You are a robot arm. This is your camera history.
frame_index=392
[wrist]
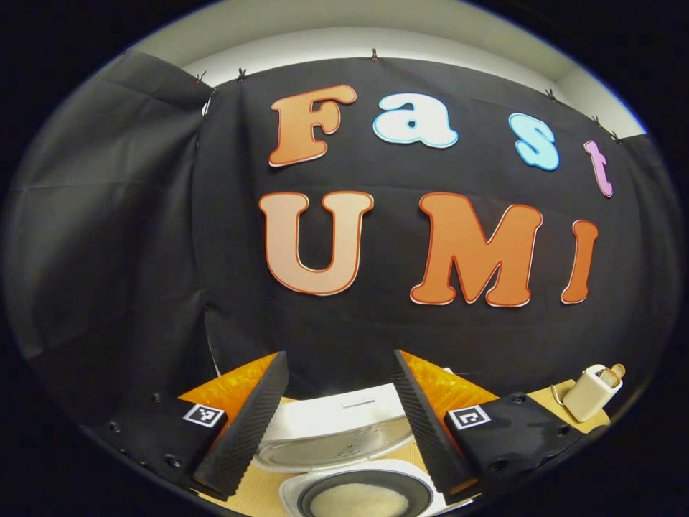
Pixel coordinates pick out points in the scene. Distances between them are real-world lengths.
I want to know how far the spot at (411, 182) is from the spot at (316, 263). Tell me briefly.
About 340mm.
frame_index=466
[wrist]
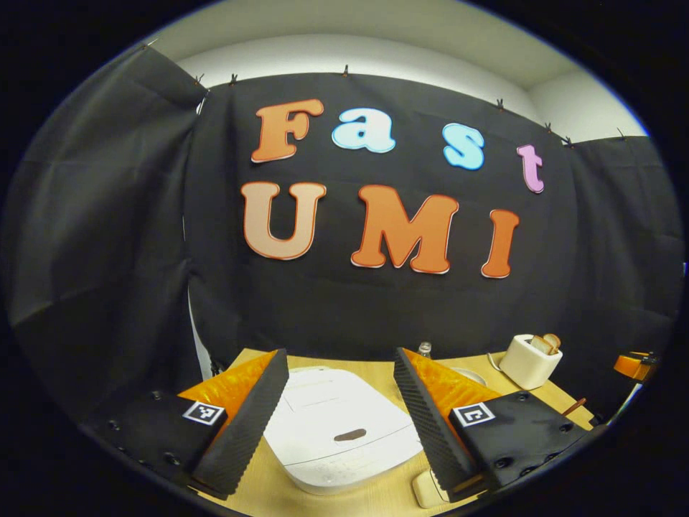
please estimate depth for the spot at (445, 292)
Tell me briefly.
796mm or so.
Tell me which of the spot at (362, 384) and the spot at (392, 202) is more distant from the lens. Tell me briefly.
Probably the spot at (392, 202).
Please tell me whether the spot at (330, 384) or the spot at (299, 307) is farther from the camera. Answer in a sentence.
It's the spot at (299, 307).
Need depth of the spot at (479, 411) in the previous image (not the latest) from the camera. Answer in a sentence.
It's about 58mm away.
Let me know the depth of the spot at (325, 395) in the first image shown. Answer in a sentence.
It's roughly 658mm from the lens.
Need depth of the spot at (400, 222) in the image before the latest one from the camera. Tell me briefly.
Roughly 541mm.
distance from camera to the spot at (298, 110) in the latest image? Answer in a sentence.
Its depth is about 710mm.
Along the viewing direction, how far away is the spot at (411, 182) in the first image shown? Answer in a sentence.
It's about 528mm away.
